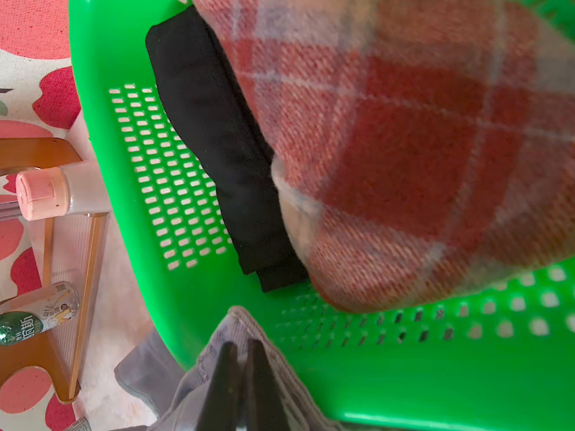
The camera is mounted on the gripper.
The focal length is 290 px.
depth to the black skirt at pixel 226,153 (centimeters)	16
viewer distance to point 565,294 (centimeters)	10
front-most of the red-brown plaid skirt at pixel 429,120, point 52,63	red-brown plaid skirt at pixel 429,120
point 355,153 range from camera (centimeters)	10
